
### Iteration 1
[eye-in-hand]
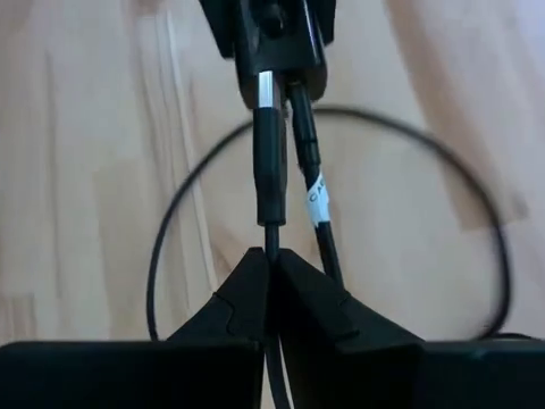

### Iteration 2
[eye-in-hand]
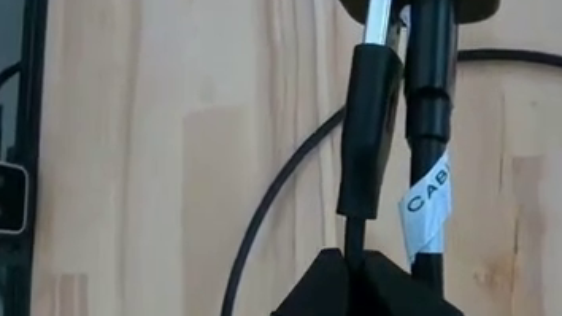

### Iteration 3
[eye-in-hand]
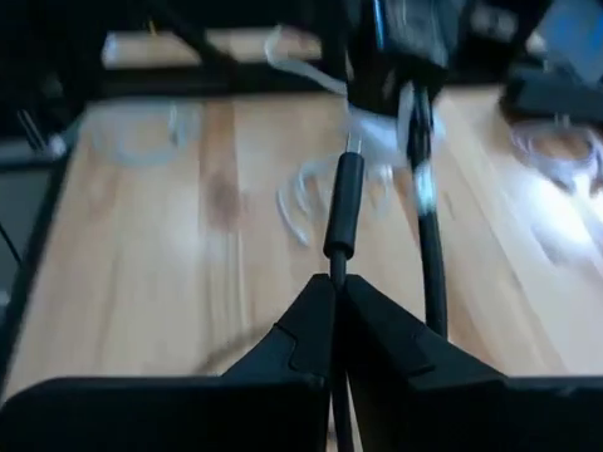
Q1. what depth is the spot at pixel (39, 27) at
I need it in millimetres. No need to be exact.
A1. 482

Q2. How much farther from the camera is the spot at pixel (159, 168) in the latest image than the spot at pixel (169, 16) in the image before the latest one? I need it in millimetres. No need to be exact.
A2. 156

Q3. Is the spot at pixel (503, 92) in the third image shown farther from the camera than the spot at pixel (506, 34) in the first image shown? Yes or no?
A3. yes

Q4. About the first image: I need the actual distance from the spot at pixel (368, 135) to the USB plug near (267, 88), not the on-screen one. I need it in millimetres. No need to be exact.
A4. 198

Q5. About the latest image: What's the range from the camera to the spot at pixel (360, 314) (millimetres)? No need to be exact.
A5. 80

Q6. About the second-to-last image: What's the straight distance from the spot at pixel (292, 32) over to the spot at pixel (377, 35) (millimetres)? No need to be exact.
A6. 218

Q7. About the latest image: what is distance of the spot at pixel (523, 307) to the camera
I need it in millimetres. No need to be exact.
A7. 399

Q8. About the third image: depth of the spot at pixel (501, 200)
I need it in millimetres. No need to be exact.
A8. 486

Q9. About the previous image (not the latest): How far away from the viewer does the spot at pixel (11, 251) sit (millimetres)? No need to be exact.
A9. 339

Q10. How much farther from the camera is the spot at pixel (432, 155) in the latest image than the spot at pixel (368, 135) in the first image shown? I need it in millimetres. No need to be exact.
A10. 231

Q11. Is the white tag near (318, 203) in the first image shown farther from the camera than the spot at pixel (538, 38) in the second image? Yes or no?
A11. no

